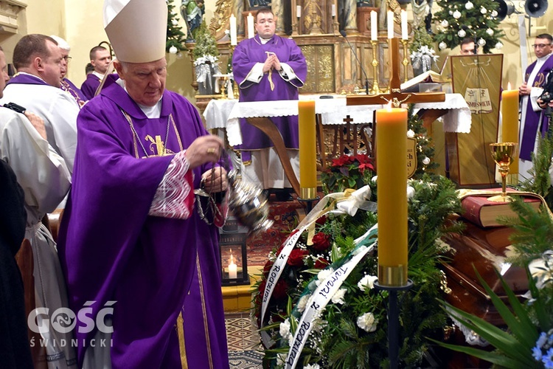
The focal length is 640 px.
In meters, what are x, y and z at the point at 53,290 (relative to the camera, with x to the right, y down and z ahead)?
(-0.82, 0.39, 2.37)

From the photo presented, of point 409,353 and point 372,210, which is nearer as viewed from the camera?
point 409,353

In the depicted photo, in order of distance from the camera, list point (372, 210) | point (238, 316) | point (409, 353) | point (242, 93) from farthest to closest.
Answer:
point (242, 93), point (238, 316), point (372, 210), point (409, 353)

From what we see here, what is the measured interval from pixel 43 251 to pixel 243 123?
16.4ft

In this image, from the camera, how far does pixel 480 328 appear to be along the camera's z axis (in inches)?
43.6

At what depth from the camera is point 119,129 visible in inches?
92.7

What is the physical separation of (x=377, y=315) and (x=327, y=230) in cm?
63

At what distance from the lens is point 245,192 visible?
2.32 meters

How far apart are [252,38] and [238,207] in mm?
5919

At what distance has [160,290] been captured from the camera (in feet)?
7.49

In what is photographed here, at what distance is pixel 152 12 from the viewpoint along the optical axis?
2424 mm

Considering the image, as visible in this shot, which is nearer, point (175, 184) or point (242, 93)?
point (175, 184)

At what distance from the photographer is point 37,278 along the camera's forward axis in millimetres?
2344

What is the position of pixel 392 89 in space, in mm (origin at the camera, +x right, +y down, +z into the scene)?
(471, -385, 2604)

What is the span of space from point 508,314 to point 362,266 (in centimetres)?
86

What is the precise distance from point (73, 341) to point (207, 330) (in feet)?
1.63

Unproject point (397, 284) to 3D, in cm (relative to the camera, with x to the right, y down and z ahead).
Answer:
(25, 21, 132)

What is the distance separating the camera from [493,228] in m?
1.84

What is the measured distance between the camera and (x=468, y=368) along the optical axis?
1.65 metres

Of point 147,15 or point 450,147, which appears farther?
point 450,147

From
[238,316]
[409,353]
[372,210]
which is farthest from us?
[238,316]

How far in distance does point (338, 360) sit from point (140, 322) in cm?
84

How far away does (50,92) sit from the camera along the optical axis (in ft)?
12.2
